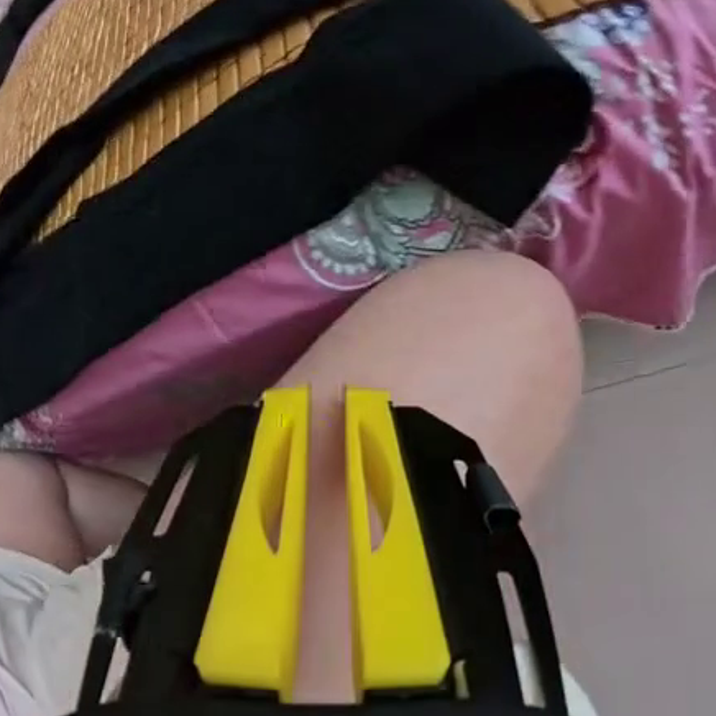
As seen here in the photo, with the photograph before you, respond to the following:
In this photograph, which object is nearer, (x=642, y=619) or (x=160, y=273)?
(x=160, y=273)

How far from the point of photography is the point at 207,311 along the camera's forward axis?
0.288 metres

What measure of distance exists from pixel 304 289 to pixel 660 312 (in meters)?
0.252

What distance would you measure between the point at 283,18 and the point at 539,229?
229 millimetres

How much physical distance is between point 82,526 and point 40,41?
0.879 m

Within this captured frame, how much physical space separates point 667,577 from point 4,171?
108.9cm

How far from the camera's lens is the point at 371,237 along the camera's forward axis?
0.775 ft

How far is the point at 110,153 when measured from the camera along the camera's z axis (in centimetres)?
36.7

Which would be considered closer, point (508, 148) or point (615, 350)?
point (508, 148)

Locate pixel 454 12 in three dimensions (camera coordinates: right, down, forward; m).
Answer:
(0.046, -0.157, 0.176)

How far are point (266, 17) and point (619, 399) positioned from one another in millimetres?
542

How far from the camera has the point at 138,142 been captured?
0.344m

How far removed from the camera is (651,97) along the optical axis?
16.7cm

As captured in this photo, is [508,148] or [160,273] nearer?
[508,148]

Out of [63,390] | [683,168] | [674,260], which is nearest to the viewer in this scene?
[683,168]

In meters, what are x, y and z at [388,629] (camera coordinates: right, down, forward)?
(0.005, 0.040, 0.061)

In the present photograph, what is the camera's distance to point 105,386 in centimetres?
35.5

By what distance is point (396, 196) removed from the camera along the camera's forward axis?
0.225 m

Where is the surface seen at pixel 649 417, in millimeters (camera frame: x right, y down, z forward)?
(360, 67, 502)

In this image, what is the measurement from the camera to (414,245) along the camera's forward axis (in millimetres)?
232

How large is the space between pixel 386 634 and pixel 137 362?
0.322m

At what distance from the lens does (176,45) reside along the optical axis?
0.322m

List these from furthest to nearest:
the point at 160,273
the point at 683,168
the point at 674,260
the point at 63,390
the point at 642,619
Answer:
the point at 642,619 > the point at 63,390 > the point at 160,273 > the point at 674,260 > the point at 683,168
